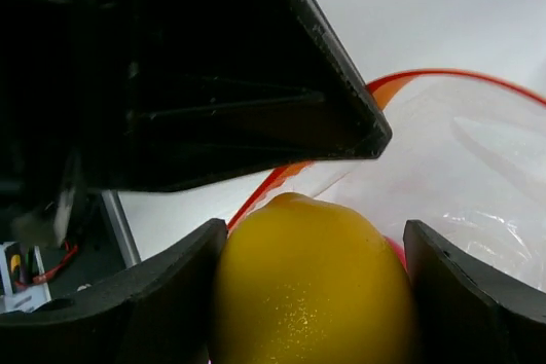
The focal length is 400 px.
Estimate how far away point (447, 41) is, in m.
0.424
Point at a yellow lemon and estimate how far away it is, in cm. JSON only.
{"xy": [313, 305], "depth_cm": 9.4}
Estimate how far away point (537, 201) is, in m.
0.346
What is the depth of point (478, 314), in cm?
8.1
